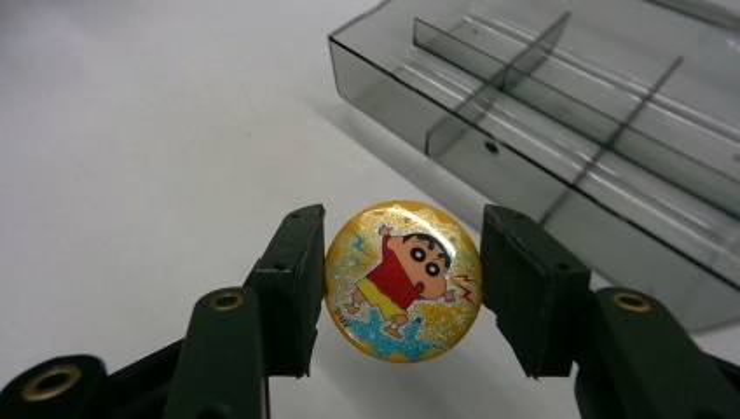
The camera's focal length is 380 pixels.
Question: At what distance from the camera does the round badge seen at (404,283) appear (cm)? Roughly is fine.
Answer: 9 cm

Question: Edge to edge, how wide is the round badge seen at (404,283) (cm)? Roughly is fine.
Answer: 4 cm

